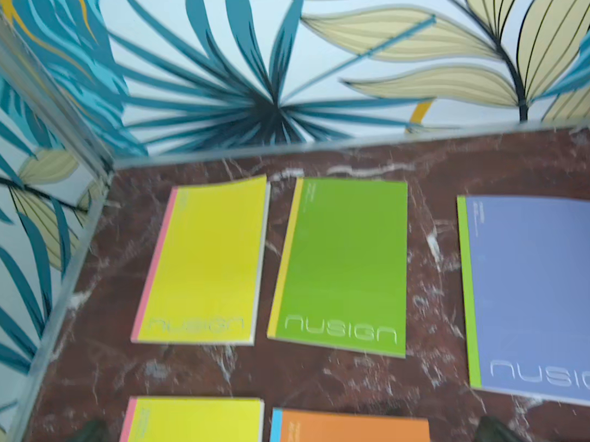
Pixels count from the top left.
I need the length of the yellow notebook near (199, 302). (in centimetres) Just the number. 21.0
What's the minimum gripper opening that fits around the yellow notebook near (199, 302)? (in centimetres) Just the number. 14.8
